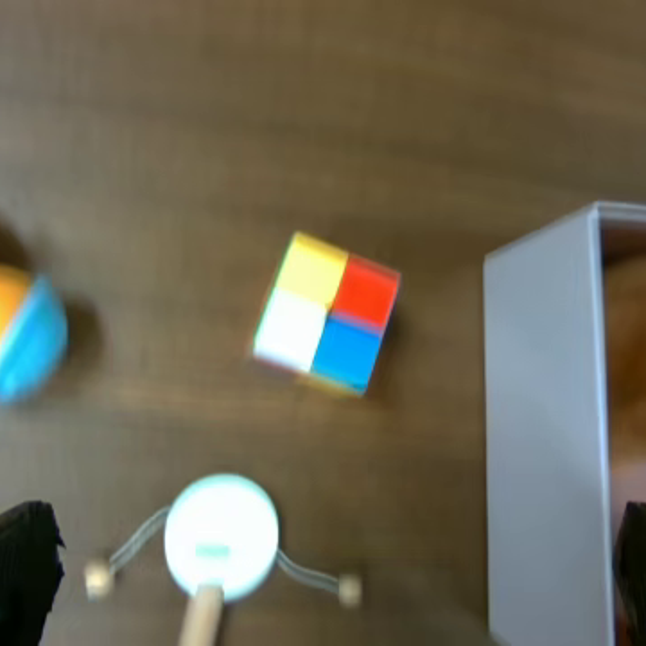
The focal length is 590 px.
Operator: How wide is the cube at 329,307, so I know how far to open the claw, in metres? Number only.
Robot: 0.049
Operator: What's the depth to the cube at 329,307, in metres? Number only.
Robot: 0.240
